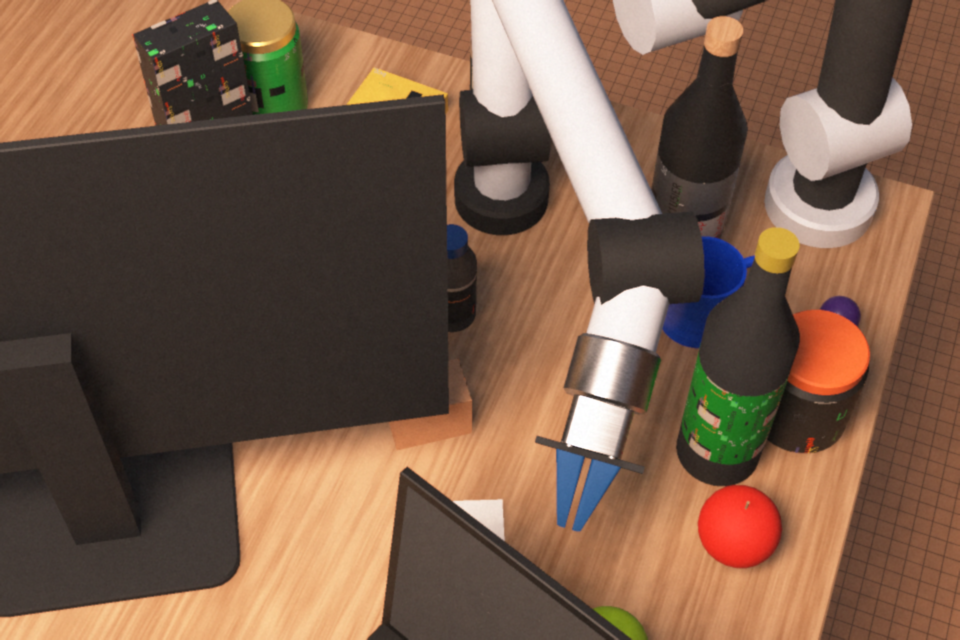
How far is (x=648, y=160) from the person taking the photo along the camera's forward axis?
1.485 m

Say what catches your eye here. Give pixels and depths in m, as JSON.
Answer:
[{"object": "jar", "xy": [271, 55], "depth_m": 1.415}, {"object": "bottle", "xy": [704, 136], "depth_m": 1.231}]

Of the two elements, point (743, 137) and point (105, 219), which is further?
point (743, 137)

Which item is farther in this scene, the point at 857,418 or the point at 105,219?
the point at 857,418

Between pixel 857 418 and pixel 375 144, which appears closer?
pixel 375 144

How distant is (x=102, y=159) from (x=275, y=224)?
12.8 cm

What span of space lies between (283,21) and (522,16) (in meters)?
0.325

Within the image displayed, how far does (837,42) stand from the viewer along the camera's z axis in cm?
125.4

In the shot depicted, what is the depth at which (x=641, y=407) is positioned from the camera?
1.095 m

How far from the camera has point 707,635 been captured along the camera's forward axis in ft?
3.864

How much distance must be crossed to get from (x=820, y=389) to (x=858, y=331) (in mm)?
69

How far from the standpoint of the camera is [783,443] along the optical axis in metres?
1.269

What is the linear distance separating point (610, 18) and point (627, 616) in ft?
5.425

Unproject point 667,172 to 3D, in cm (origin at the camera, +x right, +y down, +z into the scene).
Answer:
(17.0, -13.4, 128.1)

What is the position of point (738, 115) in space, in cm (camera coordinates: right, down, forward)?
(22.7, -17.9, 123.5)

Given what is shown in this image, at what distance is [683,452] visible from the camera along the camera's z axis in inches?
49.51

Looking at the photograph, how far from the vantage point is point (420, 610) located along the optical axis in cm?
110.9

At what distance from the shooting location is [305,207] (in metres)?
0.941
